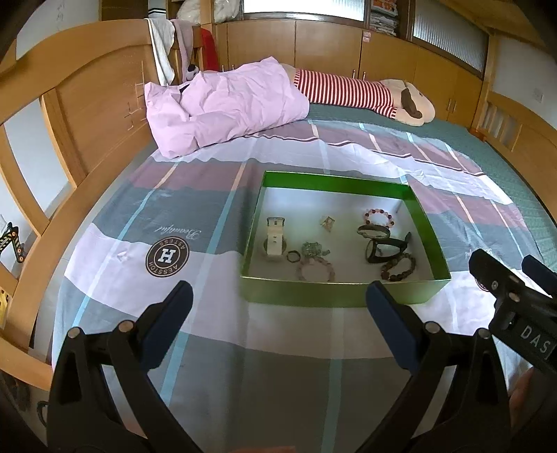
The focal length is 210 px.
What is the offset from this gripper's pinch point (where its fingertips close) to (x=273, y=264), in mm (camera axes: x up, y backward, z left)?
(-29, -181, 7)

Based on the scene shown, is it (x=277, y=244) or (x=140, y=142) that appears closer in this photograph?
(x=277, y=244)

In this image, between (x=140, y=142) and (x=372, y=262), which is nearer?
(x=372, y=262)

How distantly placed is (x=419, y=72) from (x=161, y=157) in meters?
1.49

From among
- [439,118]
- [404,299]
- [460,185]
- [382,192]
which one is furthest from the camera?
[439,118]

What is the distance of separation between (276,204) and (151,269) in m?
0.25

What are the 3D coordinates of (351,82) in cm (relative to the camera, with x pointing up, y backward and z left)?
(70.4, -87.4, -37.1)

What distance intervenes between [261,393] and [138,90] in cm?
76.2

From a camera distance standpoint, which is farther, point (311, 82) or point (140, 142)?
point (311, 82)

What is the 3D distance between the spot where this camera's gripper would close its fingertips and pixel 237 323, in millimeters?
159

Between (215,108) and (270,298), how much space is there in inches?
21.88

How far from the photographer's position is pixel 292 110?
25.70 inches

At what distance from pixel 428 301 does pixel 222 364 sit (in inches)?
12.15

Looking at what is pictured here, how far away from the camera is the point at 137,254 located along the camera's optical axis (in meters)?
0.31

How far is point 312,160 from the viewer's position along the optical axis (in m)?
0.52

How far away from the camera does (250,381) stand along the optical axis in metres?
0.20

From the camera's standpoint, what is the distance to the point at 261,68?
644 mm

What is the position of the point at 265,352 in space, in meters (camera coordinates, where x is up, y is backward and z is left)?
(-0.158, -0.223, 0.015)

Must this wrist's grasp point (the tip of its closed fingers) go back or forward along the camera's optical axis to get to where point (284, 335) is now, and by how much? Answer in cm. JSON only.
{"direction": "forward", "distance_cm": 10.9}

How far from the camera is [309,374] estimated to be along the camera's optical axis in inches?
7.99

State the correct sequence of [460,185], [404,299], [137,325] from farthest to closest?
[460,185] > [404,299] > [137,325]

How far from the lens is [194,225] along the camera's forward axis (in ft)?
1.19

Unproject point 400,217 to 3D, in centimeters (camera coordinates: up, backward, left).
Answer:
(0.7, -37.2, -23.9)

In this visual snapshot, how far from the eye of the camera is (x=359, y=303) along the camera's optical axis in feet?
0.82

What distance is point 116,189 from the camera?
0.41 m

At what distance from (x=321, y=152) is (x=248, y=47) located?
0.90m

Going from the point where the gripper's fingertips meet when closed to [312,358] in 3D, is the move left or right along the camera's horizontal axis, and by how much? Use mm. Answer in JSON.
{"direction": "right", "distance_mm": 42}
